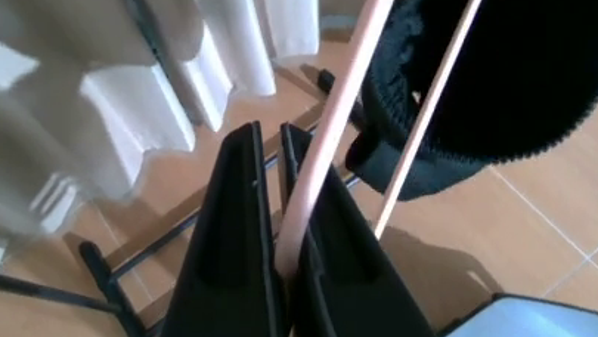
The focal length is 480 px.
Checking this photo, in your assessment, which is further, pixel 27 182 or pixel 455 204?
pixel 455 204

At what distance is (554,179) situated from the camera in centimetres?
119.5

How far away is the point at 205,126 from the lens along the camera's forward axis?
1224mm

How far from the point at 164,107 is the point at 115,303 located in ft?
1.55

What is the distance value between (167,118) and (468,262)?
0.74 m

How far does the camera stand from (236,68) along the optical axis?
1.15m

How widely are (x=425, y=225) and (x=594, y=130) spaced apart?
0.47 metres

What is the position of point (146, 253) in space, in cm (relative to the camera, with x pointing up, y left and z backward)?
(-20.7, 37.3, -114.3)

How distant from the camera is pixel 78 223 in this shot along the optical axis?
118.1 centimetres

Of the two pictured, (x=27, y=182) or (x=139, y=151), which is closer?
(x=27, y=182)

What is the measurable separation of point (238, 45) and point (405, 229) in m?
0.57

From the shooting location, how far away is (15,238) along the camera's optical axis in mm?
1135

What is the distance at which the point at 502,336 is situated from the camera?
2.728 ft

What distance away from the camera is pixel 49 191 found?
106.0 cm

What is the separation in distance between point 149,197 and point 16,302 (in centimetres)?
41.7

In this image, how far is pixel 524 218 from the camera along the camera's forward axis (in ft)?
3.82

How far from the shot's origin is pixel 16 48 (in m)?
0.70

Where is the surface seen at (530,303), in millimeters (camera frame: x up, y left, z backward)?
(-222, -376, -853)

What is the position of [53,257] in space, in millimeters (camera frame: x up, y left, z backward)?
(-226, 620, -1151)

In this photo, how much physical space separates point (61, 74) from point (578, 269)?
112.8 cm

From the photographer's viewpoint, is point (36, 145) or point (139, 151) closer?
point (36, 145)
